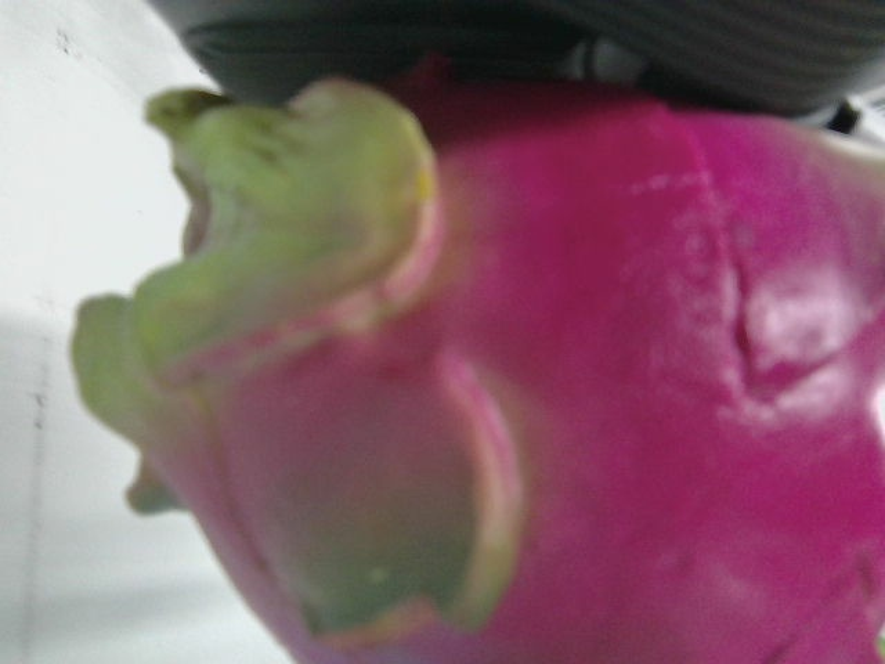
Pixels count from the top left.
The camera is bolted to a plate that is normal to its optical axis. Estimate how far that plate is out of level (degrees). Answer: Approximately 72°
